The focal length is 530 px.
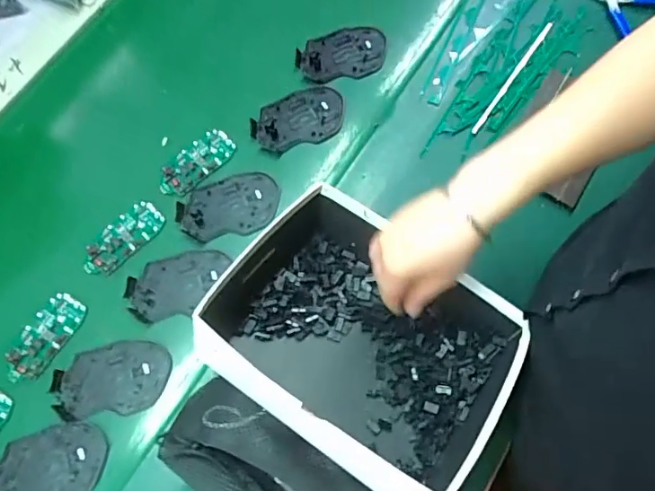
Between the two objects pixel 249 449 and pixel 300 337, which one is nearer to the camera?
pixel 249 449

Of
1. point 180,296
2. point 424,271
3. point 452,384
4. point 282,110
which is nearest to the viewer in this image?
point 424,271

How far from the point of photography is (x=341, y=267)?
551 millimetres

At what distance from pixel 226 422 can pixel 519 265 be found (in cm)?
34.7

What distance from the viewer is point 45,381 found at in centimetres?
53.8

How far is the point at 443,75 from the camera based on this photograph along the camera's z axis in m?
0.643

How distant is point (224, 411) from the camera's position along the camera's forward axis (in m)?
0.473

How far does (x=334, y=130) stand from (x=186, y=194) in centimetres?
18.6

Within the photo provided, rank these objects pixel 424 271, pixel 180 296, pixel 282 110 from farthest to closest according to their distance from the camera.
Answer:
pixel 282 110 → pixel 180 296 → pixel 424 271

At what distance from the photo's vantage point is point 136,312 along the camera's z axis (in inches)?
21.90

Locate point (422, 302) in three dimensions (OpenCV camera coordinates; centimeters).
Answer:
(8.1, 4.8, 44.5)

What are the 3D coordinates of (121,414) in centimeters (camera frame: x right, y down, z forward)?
(-20.6, 17.0, 53.0)

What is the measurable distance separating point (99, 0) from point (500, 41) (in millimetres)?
519

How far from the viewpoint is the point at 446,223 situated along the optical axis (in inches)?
15.57

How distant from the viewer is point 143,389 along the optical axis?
53.9 cm

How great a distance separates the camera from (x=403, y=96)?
25.04 inches

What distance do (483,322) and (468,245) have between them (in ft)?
0.474

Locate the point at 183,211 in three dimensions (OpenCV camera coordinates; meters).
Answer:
(-0.161, -0.038, 0.594)

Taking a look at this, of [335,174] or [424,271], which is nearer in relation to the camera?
[424,271]

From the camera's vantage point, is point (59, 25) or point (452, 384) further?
point (59, 25)

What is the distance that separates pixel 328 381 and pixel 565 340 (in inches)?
8.99

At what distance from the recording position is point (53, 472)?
51.5 centimetres

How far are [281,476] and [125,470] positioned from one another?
0.175 metres
